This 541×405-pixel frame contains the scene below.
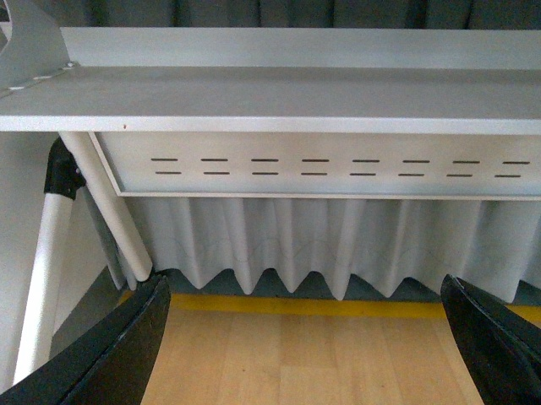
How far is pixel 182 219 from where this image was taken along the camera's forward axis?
720mm

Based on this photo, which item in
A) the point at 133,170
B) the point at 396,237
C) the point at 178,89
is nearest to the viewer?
the point at 178,89

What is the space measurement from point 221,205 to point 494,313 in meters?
0.675

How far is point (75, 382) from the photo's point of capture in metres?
0.062

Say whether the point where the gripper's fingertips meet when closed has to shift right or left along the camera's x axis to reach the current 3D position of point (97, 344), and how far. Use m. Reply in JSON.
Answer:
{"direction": "left", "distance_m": 0.045}

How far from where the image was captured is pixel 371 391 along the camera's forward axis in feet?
2.105

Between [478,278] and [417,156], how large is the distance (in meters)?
0.353

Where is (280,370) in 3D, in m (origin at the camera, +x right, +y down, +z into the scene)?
(0.020, 0.330, 0.678)

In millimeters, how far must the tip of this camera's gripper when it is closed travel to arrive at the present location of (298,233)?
637

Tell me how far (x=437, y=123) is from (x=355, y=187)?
0.799 feet

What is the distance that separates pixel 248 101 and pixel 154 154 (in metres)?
0.230

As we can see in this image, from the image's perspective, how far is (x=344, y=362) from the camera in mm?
691

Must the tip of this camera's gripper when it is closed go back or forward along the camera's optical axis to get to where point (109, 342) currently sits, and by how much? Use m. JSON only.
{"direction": "back", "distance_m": 0.030}

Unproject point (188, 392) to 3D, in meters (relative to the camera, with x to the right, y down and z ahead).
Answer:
(-0.157, 0.356, 0.641)

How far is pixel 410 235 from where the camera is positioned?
74.3 centimetres

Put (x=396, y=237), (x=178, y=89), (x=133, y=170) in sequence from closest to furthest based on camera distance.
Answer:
(x=178, y=89) < (x=133, y=170) < (x=396, y=237)

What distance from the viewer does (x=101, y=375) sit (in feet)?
0.220

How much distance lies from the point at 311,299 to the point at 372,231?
0.223m

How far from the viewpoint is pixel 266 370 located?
0.678 metres

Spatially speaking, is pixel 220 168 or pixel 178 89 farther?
pixel 220 168

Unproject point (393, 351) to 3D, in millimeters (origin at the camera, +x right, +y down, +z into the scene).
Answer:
(261, 305, 709)

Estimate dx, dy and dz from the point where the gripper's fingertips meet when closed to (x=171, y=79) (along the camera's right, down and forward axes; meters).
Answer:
(-0.158, -0.214, 0.405)

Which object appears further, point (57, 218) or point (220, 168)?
point (220, 168)

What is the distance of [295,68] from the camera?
1.734 ft

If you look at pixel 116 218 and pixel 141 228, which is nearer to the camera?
pixel 116 218

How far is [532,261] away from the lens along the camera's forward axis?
2.259 ft

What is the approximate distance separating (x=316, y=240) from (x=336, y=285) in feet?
0.421
